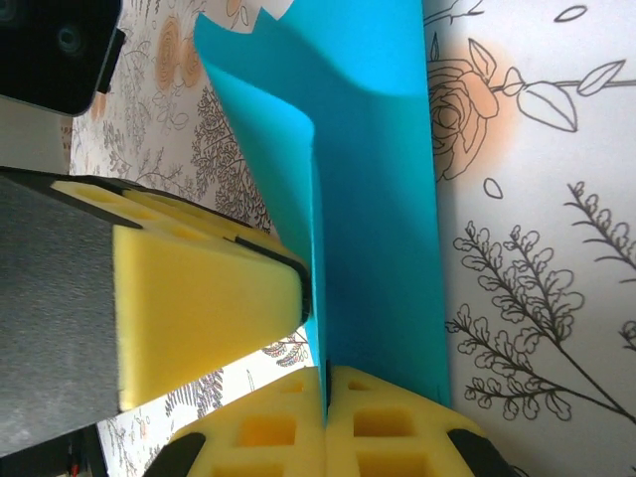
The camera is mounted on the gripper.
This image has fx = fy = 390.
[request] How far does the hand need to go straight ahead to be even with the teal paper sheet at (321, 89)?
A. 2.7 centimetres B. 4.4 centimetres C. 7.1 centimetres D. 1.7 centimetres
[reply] B
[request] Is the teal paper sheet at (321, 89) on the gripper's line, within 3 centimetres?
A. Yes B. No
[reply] B
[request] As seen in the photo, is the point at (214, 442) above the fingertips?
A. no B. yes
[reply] A
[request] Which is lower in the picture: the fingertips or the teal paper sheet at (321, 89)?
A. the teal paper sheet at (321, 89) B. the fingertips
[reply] B
